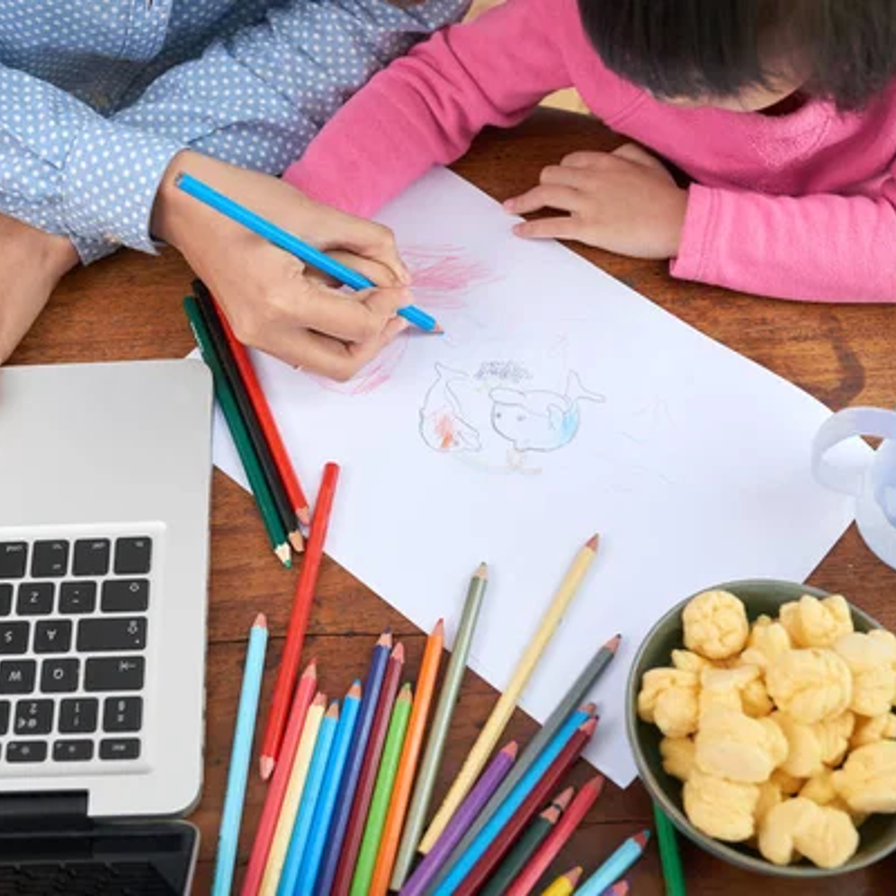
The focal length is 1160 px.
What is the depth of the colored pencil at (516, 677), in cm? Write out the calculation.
Edge pixels: (598, 535), (424, 855)
Physical span across the view ≈ 17.5 cm
Apparent span = √((598 - 424)² + (855 - 535)²) = 364 px
Depth = focal length · physical span / apparent span = 1160 · 17.5 / 364 = 55.8 cm
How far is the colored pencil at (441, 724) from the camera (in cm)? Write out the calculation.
Edge pixels: (482, 563), (398, 886)
Physical span across the view ≈ 15.8 cm
Apparent span = √((482 - 398)² + (886 - 563)²) = 334 px
Depth = focal length · physical span / apparent span = 1160 · 15.8 / 334 = 54.9 cm
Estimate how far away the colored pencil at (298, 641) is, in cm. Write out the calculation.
Edge pixels: (334, 461), (264, 781)
Physical span across the view ≈ 16.5 cm
Apparent span = √((334 - 264)² + (781 - 461)²) = 328 px
Depth = focal length · physical span / apparent span = 1160 · 16.5 / 328 = 58.4 cm
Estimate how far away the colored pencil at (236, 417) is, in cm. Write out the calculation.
Edge pixels: (186, 295), (291, 566)
Physical span across the view ≈ 16.1 cm
Apparent span = √((291 - 186)² + (566 - 295)²) = 291 px
Depth = focal length · physical span / apparent span = 1160 · 16.1 / 291 = 64.2 cm
